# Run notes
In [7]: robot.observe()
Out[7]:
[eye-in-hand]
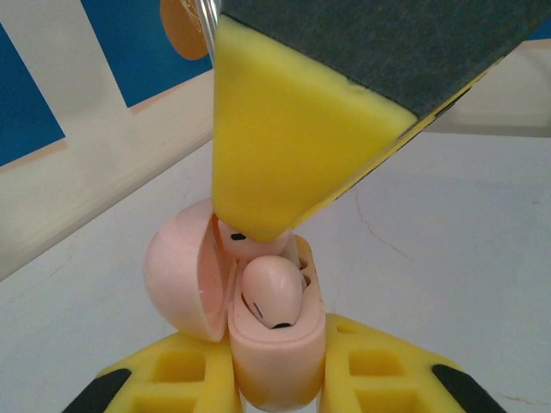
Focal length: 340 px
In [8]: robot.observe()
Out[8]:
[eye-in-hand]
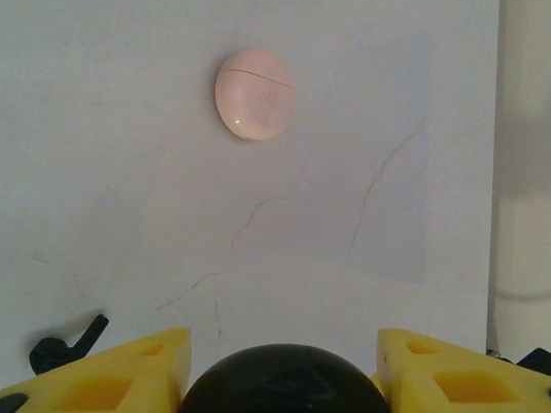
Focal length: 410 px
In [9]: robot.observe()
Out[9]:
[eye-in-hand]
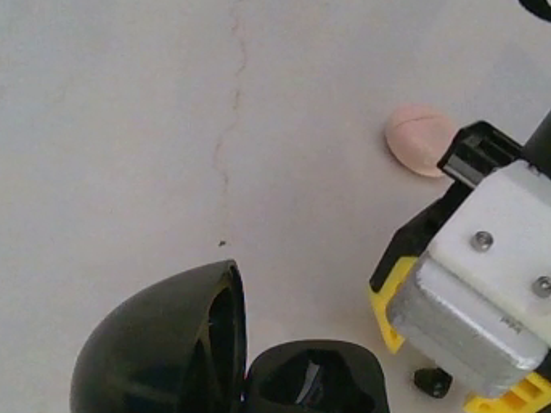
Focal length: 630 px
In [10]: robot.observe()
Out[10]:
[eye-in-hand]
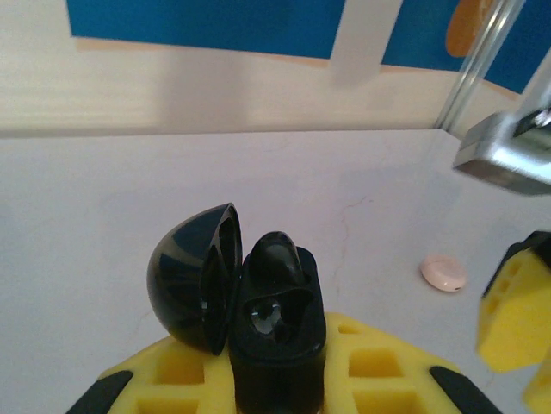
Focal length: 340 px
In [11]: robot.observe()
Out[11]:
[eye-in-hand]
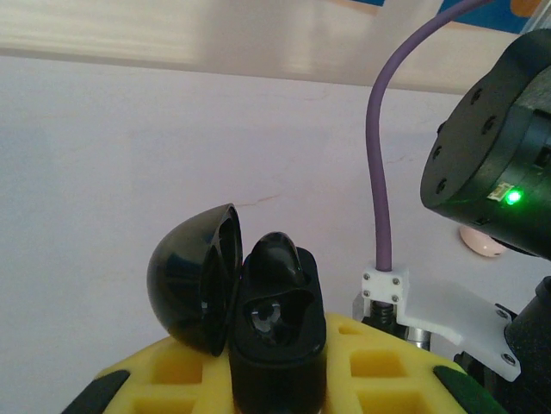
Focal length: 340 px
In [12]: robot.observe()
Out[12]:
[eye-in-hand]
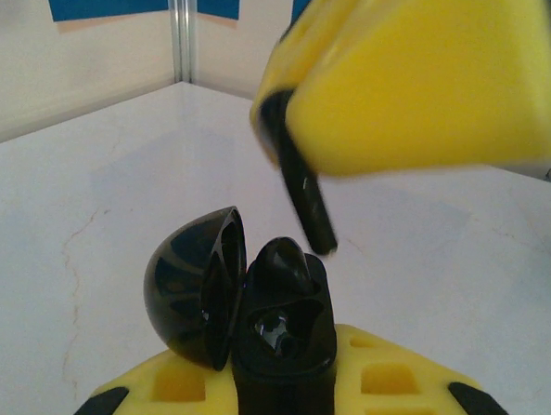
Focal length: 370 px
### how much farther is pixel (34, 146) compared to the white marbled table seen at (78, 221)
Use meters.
0.117 m

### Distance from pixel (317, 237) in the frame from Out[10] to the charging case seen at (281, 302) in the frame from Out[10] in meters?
0.335 m

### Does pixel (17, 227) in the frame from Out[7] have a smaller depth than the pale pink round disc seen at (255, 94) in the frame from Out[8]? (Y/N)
N

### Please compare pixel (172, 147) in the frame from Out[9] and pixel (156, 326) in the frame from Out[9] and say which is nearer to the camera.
pixel (156, 326) in the frame from Out[9]

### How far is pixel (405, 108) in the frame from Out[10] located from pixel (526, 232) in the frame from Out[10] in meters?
0.391 m

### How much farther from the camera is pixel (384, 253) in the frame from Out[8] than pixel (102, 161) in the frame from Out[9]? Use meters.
0.060 m

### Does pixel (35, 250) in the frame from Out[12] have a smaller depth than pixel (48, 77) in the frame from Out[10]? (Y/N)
Y

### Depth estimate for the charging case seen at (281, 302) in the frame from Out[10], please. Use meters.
0.078 m

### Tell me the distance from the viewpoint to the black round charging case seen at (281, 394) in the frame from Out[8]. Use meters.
0.071 m

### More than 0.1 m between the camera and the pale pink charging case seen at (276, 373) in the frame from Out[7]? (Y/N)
N

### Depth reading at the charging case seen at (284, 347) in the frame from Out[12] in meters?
0.069 m

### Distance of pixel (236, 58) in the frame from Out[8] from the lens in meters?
0.209 m

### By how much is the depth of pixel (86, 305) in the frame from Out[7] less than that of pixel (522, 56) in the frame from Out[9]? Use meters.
0.128 m

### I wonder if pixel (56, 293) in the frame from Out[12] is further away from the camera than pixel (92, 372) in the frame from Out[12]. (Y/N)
Y

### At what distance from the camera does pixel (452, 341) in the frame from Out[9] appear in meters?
0.165 m

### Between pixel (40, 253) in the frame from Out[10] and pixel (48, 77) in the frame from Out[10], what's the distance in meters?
0.276 m

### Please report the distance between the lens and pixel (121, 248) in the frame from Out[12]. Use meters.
0.344 m

